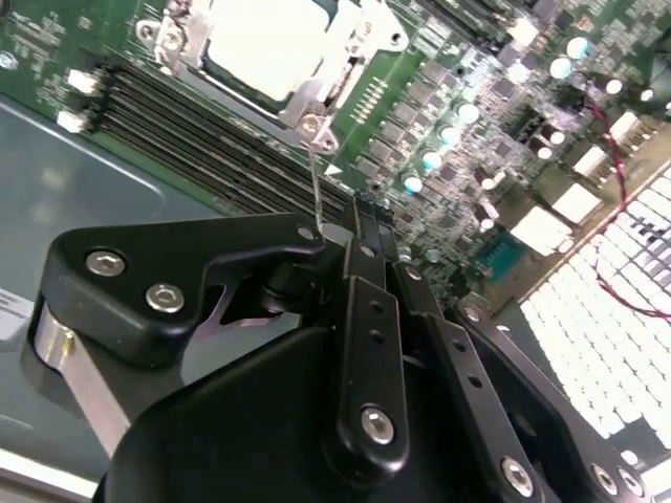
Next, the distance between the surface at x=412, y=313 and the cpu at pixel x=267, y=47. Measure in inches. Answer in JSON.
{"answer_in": 5.3}
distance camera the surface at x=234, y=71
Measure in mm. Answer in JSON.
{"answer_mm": 182}
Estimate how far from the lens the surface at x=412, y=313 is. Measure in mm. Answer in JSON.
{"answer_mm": 103}
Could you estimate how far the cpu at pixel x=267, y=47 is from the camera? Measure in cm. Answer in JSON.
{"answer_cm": 17.6}
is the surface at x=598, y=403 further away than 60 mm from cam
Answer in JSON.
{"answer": true}
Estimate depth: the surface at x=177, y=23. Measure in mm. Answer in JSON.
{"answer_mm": 175}
